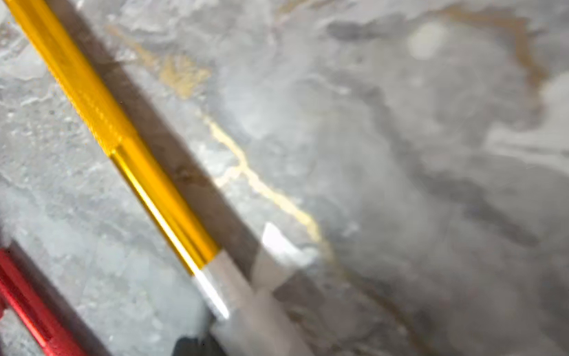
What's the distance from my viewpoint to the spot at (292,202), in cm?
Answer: 8.6cm
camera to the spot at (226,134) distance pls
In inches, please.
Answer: 3.4in
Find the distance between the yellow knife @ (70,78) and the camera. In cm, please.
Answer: 8.8cm
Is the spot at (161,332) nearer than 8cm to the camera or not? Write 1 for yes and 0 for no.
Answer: 0
